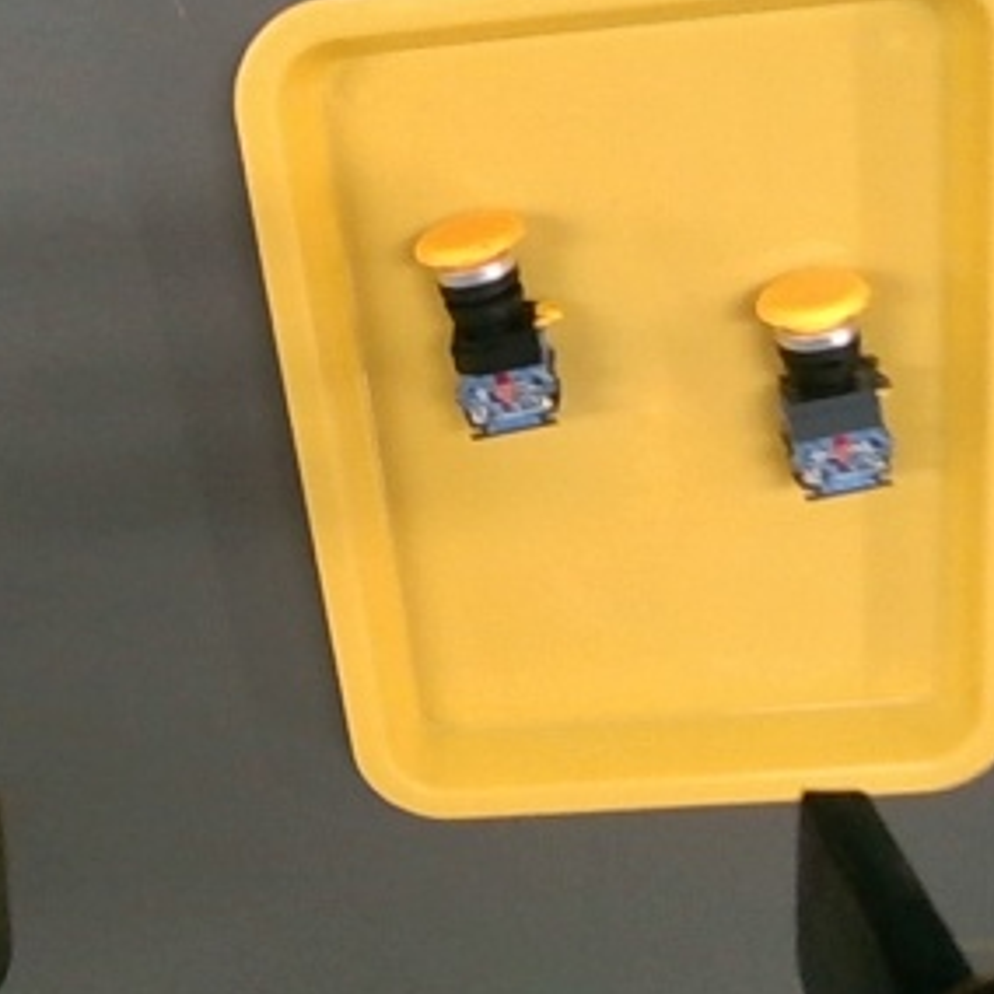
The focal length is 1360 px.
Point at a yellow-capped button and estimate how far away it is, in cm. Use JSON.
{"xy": [810, 302], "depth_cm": 47.0}
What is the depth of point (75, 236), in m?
0.513
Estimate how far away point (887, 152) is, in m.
0.477
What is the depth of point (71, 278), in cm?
52.0
